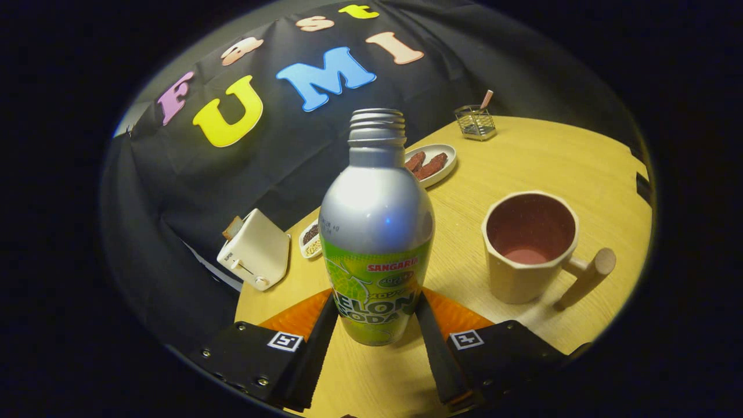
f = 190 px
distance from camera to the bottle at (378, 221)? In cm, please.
7.6cm
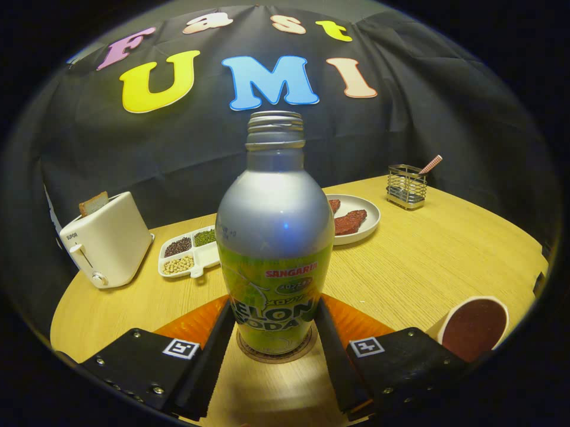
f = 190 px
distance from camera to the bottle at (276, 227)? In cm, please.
7.5cm
